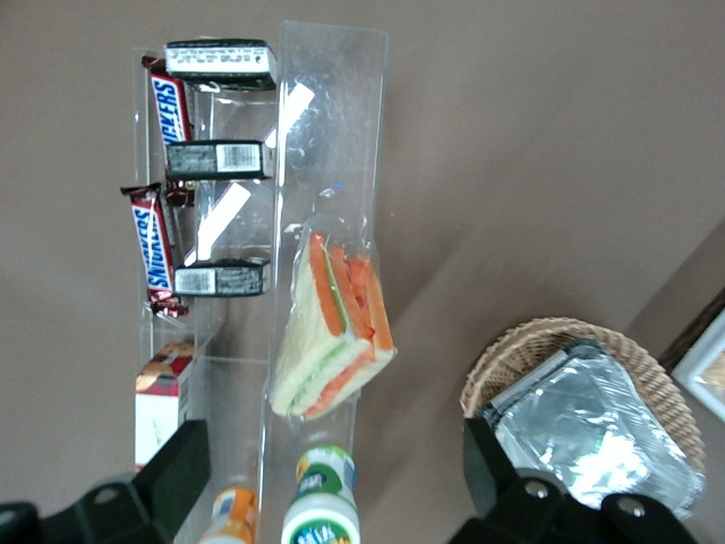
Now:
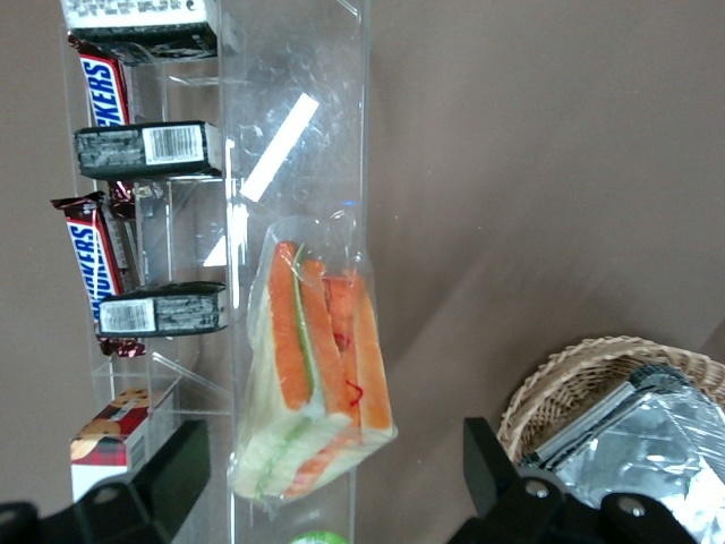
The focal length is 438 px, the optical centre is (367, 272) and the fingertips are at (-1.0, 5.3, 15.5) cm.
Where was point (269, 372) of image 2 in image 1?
[315, 316]
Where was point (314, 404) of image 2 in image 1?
[347, 333]
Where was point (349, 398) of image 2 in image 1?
[367, 333]
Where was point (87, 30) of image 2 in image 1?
[182, 72]
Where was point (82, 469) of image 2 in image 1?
[144, 397]
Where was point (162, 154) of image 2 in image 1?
[230, 164]
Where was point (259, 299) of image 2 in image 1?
[303, 271]
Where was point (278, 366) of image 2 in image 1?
[322, 312]
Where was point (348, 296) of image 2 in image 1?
[363, 273]
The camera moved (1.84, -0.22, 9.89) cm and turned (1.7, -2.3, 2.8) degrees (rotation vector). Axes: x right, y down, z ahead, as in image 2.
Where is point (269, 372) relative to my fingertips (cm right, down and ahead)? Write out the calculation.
Same point in image 1: (315, 316)
Lens distortion: small
Corrected for the turn = (315, 316) rotated by (-1.7, 2.3, -2.8) degrees = (335, 331)
Shift in x = 335 − 269 = 66 px
Pixels from centre = 335 − 367 = -32 px
Depth = (focal length × move right − pixels from centre × move ahead) / shift = (438 × 1.84 − (-32) × 9.89) / 66 = (805.92 − (-316.48)) / 66 = 1122.4 / 66 = 17.0 cm
Right of the camera = (x − centre x) × depth / focal length = (269 − 367) × 17.0 / 438 = -3.8 cm
Down from the camera = (y − centre y) × depth / focal length = (372 − 272) × 17.0 / 438 = 3.9 cm
From the fingertips = (right, down, depth) − fingertips = (-3.8, 3.9, 17.0) − (-1.0, 5.3, 15.5) = (-2.8, -1.4, 1.5) cm
Is that point where the fingertips would close? no
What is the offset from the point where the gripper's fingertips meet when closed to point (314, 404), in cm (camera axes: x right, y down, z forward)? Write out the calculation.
Same point in image 1: (347, 333)
Lens distortion: small
Corrected for the turn = (347, 333) rotated by (-1.7, 2.3, -2.8) degrees = (368, 347)
Shift in y = 347 − 404 = -57 px
Pixels from centre = 347 − 272 = 75 px
Depth = (focal length × move down − pixels from centre × move ahead) / shift = (438 × (-0.22) − 75 × 9.89) / (-57) = (-96.36 − 741.75) / (-57) = -838.11 / (-57) = 14.7 cm
Right of the camera = (x − centre x) × depth / focal length = (314 − 367) × 14.7 / 438 = -1.8 cm
Down from the camera = (y − centre y) × depth / focal length = (404 − 272) × 14.7 / 438 = 4.4 cm
From the fingertips = (right, down, depth) − fingertips = (-1.8, 4.4, 14.7) − (-1.0, 5.3, 15.5) = (-0.8, -0.9, -0.8) cm
Is that point where the fingertips would close? maybe
